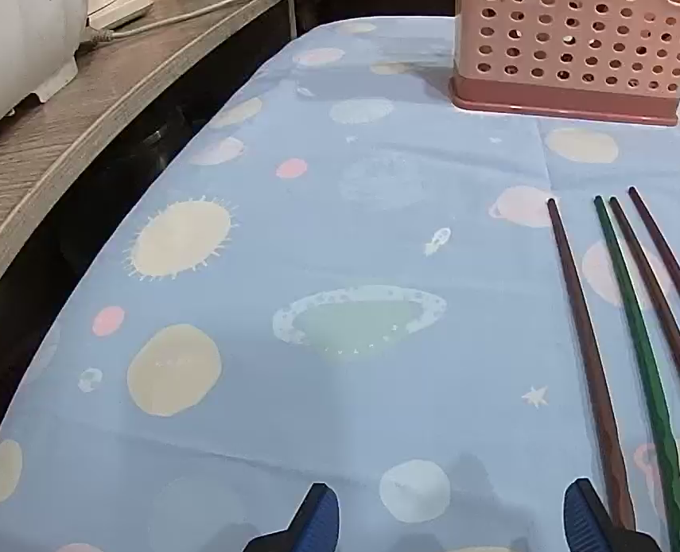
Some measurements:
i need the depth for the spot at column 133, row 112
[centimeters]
29.8 cm
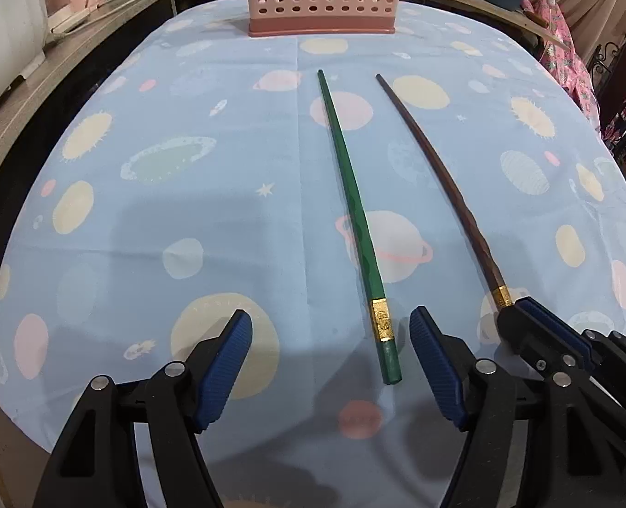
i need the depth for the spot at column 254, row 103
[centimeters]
19.2 cm
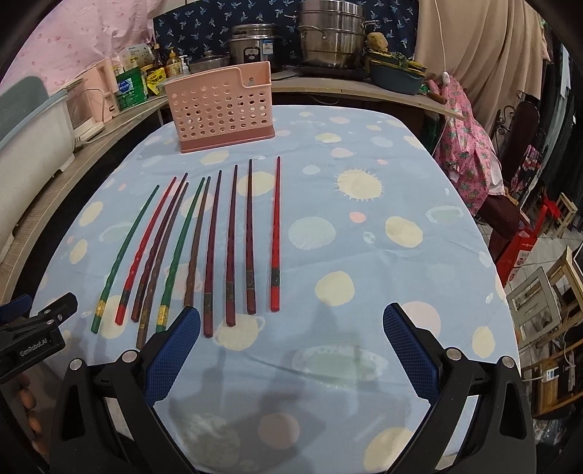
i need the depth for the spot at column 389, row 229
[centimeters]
23.5 cm
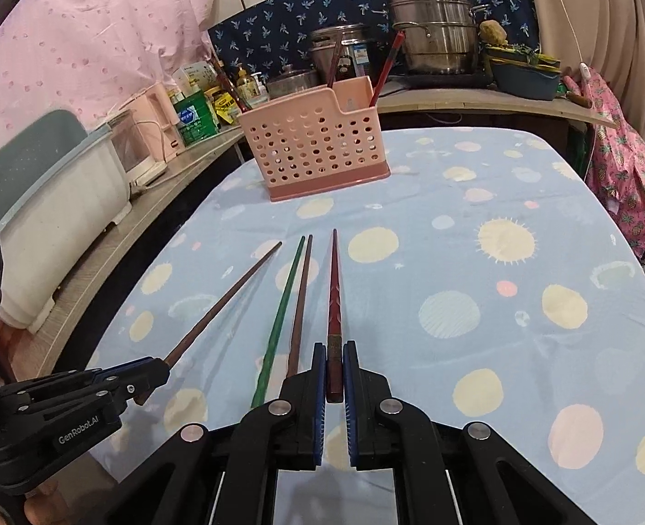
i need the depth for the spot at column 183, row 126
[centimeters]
74.9 cm
